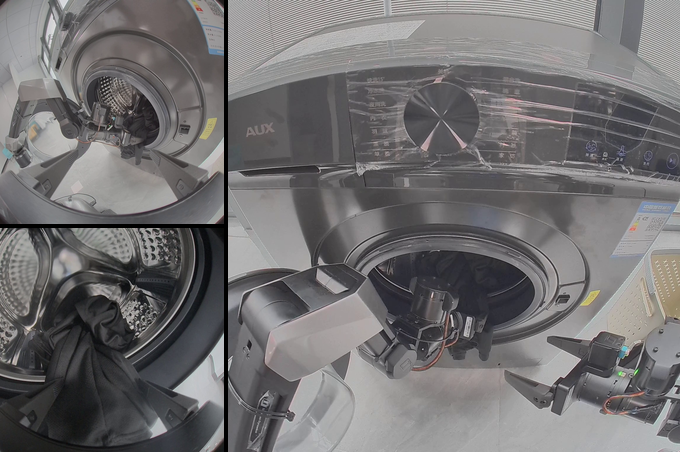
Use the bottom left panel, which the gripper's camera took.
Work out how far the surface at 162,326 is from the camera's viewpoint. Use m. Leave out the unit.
0.119

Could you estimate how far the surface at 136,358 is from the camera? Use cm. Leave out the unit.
11.9

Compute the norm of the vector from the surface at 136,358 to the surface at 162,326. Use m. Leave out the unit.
0.067

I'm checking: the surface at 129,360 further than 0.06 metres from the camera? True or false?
True.

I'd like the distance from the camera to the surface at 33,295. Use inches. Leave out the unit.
5.2

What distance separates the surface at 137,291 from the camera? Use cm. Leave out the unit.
28.3

